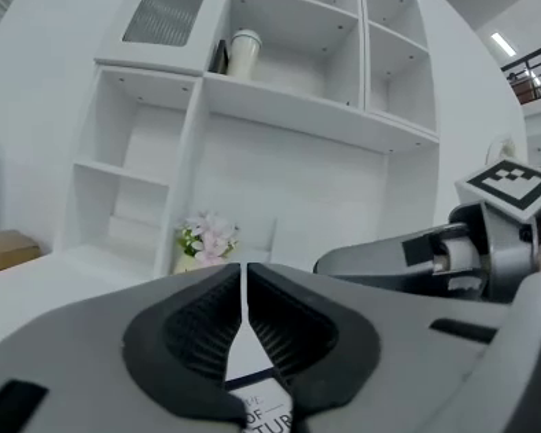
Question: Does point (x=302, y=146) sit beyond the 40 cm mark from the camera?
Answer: yes

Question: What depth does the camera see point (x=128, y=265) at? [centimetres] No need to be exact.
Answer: 46 cm from the camera.

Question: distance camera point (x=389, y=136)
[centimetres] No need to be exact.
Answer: 55 cm from the camera.

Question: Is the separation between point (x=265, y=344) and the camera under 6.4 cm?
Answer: no

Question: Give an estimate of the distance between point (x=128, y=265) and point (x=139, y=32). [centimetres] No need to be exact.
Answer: It comes to 59 cm.

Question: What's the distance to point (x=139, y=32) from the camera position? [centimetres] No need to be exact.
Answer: Maybe 31 cm.

